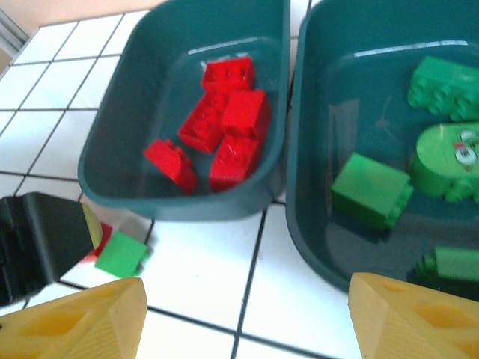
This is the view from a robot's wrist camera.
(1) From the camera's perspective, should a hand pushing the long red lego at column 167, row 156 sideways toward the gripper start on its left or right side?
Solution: left
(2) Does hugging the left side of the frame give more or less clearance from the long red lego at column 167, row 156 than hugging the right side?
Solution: less
